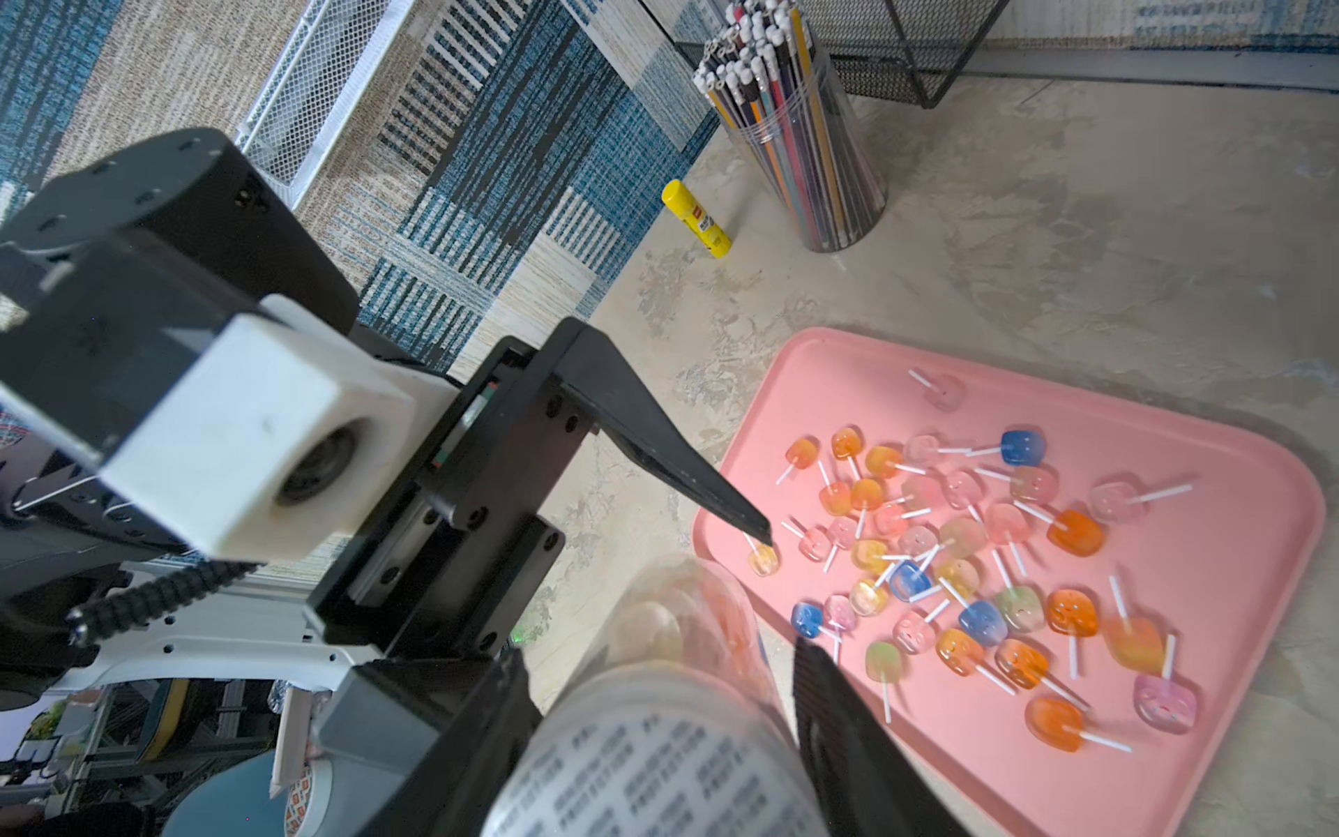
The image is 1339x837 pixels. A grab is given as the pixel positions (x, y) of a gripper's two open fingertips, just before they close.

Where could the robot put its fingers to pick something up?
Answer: [[674, 227], [704, 193]]

